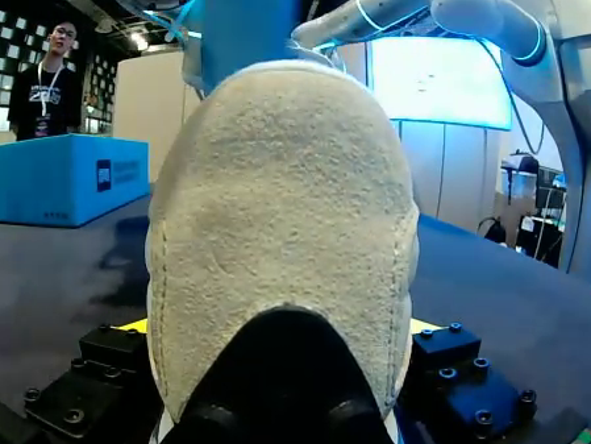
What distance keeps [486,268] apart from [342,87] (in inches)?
11.80

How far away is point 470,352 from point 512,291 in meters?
0.193

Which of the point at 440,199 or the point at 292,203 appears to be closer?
the point at 292,203

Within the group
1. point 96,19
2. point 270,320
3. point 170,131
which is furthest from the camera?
point 96,19

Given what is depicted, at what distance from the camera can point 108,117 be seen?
4.155 m

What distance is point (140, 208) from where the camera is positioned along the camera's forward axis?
49.1cm

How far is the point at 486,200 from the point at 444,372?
297.7 centimetres

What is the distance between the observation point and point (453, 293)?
8.43 inches

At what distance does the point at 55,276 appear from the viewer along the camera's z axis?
0.600 ft

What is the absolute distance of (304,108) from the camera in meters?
0.069

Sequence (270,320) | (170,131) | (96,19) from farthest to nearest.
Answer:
(96,19)
(170,131)
(270,320)

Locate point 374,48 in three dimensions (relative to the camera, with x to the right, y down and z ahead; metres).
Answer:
(0.613, -1.292, 1.738)

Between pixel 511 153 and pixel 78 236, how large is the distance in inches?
132.28

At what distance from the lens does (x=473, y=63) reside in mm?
1421

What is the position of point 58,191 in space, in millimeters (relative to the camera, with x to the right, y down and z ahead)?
(-354, -40, 304)

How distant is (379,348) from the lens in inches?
2.67

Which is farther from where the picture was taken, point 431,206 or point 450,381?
point 431,206

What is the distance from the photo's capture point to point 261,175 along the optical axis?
7.0 centimetres

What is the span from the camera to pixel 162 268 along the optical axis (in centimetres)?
6.9

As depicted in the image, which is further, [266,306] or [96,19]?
[96,19]

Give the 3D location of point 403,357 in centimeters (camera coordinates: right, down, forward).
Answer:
(3.2, 4.1, 7.2)

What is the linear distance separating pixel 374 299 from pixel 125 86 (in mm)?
2963

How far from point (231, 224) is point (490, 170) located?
3.093 metres
